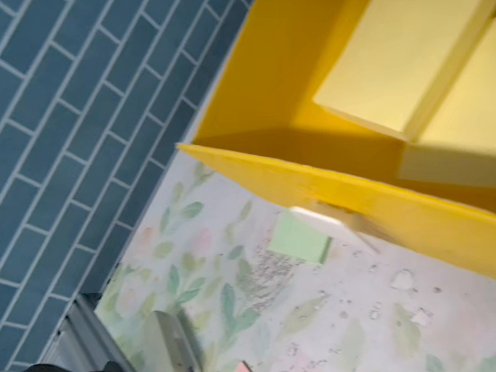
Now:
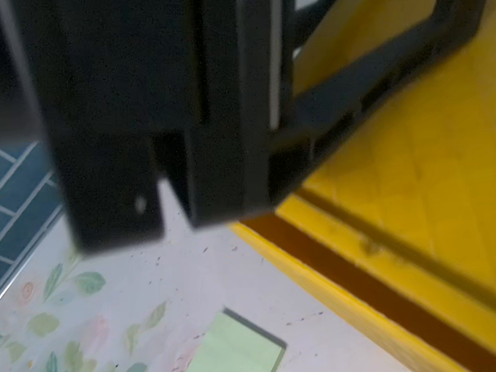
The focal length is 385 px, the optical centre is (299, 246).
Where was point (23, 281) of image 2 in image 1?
[143, 229]
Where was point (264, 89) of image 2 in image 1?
moved
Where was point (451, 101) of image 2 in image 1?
out of view
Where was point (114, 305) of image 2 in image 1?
[212, 217]
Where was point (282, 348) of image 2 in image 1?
hidden
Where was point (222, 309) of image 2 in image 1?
hidden
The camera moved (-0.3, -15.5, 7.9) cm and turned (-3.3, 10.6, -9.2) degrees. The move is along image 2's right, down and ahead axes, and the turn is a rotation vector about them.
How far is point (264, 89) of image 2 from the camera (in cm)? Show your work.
In image 1: it moved, so can't triangulate
Depth ≈ 6.1 cm
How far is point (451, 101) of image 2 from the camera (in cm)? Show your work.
In image 1: out of view, so can't triangulate
Depth ≈ 9.8 cm
